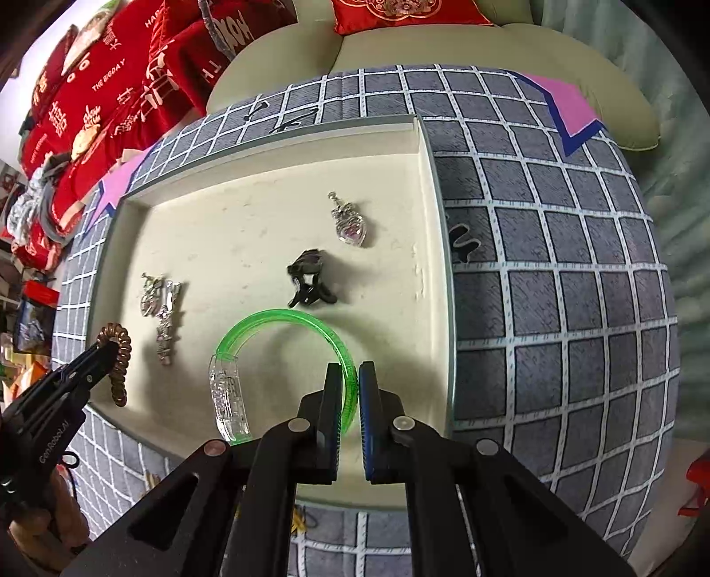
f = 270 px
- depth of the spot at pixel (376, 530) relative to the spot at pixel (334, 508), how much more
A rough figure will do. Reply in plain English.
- by 21 millimeters
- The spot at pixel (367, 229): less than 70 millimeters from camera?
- no
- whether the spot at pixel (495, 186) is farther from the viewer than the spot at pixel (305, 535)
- yes
